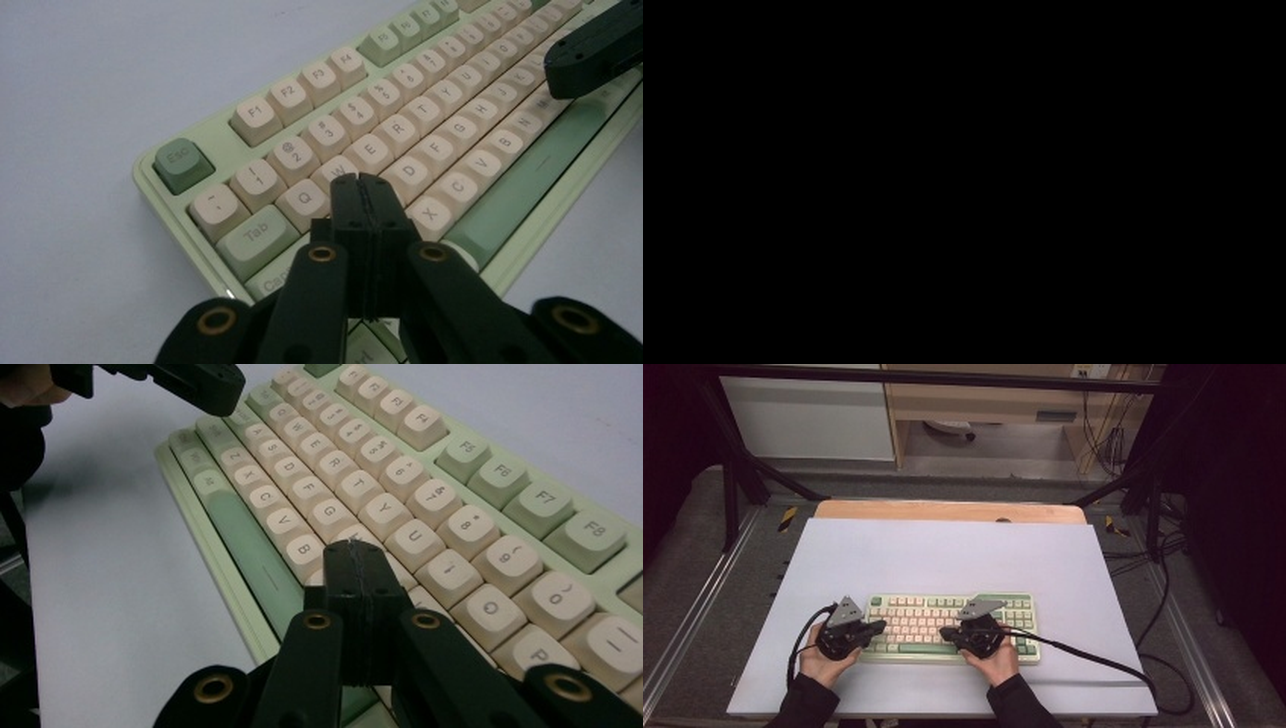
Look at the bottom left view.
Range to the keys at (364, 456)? About 156 millimeters.
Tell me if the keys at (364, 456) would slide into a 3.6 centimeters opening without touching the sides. Yes.
